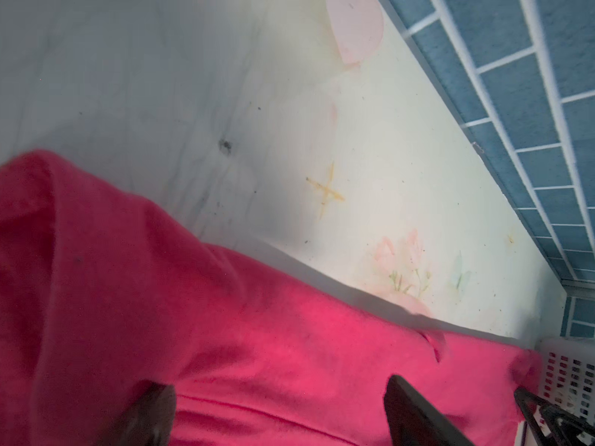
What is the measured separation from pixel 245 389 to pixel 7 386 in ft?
0.244

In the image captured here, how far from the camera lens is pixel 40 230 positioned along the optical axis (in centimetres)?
6.4

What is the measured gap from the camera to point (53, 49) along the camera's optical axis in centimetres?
7.5

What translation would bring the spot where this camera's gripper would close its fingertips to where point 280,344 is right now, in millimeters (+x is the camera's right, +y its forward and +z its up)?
(1, 16, 8)

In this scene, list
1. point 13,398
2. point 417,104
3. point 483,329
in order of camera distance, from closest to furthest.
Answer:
point 13,398 < point 417,104 < point 483,329

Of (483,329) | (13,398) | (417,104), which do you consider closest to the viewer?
(13,398)

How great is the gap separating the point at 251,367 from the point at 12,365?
0.075m

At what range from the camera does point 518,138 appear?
28.8cm

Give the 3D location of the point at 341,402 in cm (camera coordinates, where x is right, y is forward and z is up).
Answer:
(2.4, 13.2, -9.2)

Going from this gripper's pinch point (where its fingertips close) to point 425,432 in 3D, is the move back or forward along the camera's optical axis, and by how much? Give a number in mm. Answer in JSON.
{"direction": "back", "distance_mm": 24}

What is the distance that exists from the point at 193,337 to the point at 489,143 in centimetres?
35.4

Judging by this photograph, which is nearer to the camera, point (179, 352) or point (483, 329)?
point (179, 352)

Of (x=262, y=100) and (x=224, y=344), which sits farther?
(x=262, y=100)

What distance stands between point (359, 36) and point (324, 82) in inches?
1.64

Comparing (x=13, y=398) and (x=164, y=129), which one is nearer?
(x=13, y=398)

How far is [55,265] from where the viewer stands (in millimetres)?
59

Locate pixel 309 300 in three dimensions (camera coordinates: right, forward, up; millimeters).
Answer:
(6, 119, -36)

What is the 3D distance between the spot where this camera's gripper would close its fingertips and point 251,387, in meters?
0.018

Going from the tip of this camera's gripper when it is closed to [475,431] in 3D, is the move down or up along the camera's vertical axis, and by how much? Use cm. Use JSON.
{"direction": "down", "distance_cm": 16.5}

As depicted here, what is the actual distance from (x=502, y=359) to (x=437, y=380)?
176mm

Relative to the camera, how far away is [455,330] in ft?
0.830

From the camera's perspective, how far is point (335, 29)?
147 mm

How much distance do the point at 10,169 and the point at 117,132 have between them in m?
0.031

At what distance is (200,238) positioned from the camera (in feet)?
0.332

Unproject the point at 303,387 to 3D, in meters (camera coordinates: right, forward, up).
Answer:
(0.003, 0.115, -0.074)

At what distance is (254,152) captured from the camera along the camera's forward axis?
0.383 ft

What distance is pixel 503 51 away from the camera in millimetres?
214
